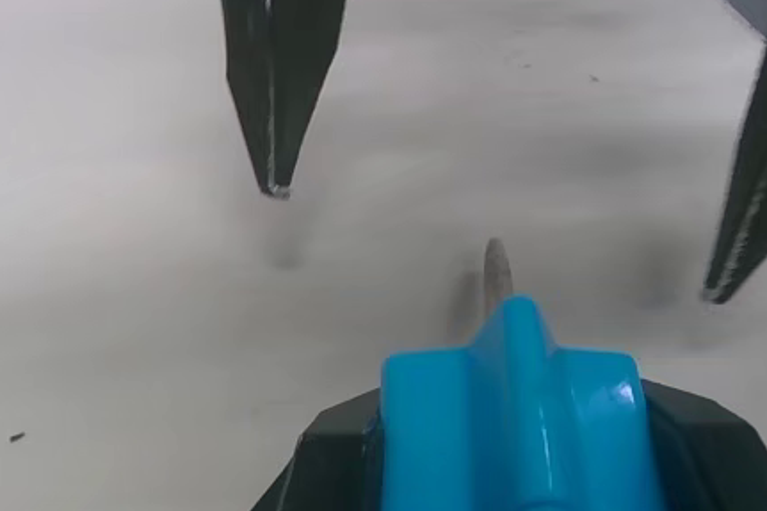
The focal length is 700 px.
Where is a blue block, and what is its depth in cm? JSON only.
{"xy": [522, 460], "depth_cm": 6.8}
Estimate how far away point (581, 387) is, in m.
0.081
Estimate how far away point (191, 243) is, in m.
0.135
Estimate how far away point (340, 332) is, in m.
0.120
